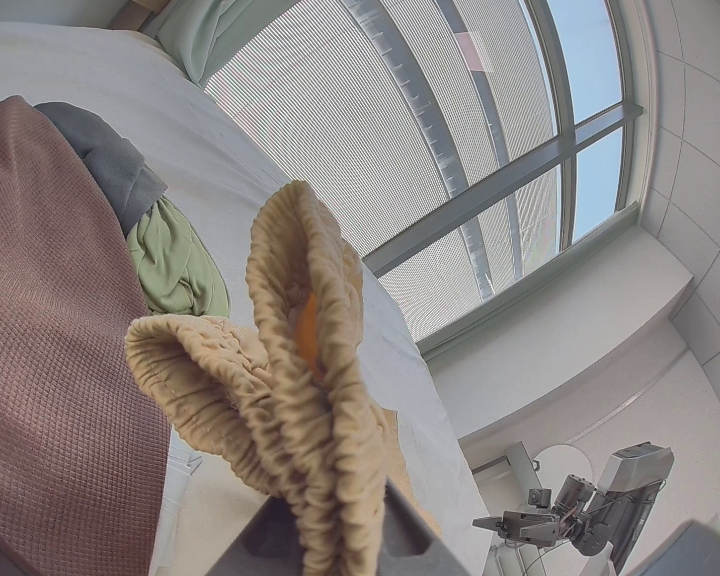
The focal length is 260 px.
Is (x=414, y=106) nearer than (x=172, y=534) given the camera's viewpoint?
No

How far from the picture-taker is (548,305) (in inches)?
77.96

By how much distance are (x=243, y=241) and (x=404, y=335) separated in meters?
1.052

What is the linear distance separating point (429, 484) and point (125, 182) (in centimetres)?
68.4

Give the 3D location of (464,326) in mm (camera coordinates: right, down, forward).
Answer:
(900, 310, 2136)

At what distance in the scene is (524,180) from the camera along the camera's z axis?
4.701ft

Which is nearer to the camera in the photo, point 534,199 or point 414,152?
point 414,152

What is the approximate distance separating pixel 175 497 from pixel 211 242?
0.921ft

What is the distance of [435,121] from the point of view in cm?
118.2

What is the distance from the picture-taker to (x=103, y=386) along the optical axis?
0.084 metres

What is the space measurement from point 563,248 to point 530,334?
906 mm

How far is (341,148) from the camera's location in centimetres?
114.0

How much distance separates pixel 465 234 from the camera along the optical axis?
163.8cm

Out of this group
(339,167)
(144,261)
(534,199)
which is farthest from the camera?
(534,199)

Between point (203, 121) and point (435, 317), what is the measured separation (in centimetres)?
198.2

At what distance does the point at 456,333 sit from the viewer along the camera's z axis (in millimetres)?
2157

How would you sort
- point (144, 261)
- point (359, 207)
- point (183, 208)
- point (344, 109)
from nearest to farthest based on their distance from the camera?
point (144, 261), point (183, 208), point (344, 109), point (359, 207)

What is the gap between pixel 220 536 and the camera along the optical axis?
105 millimetres

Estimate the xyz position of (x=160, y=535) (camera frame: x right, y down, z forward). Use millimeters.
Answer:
(-104, 128, 72)

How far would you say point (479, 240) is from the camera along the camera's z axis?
1705 mm

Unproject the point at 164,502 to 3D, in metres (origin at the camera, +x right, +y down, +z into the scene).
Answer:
(-0.105, 0.114, 0.085)

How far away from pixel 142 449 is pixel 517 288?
2.421 metres

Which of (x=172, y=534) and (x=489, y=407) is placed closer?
(x=172, y=534)
